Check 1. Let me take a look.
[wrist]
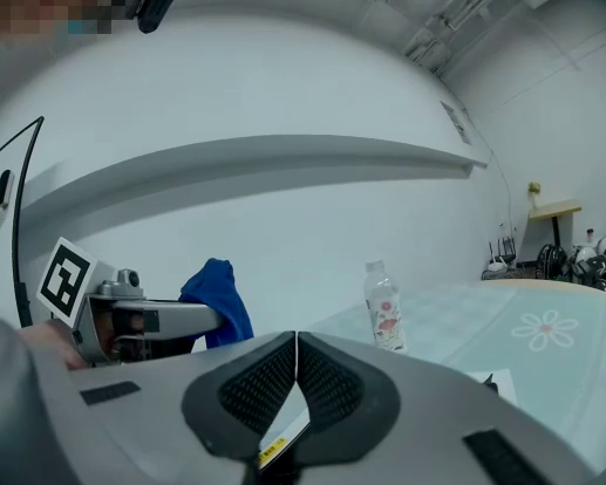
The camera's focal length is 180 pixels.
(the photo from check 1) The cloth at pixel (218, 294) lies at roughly 16.2 cm from the camera.
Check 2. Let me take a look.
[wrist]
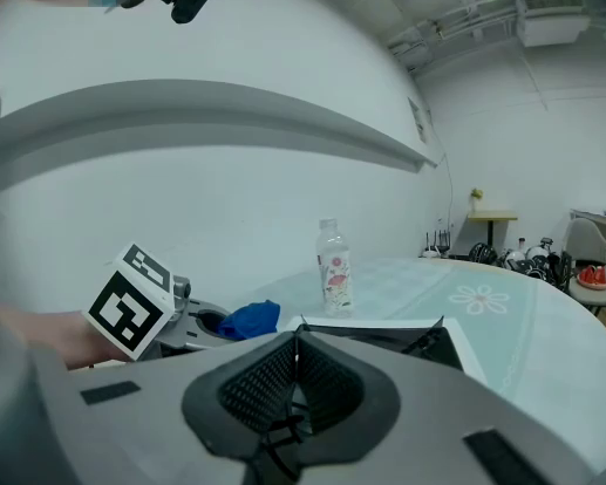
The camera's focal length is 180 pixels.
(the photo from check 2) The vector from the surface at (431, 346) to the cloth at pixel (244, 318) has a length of 22.5 cm.
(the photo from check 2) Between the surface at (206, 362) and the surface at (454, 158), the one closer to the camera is the surface at (206, 362).
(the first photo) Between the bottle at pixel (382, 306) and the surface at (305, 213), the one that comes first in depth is the bottle at pixel (382, 306).
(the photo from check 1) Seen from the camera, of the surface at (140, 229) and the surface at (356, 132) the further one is the surface at (356, 132).
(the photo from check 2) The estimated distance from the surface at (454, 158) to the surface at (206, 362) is 311.1 cm.
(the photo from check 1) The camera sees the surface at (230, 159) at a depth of 62.6 cm.
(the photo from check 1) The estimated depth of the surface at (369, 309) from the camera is 35.1 cm.
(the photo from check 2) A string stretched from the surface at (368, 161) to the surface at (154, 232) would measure 130.7 cm.
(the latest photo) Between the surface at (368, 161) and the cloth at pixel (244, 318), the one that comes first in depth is the cloth at pixel (244, 318).
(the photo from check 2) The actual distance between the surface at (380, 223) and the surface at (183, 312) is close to 133.1 cm.
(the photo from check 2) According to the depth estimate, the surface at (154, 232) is 45.5 cm from the camera.
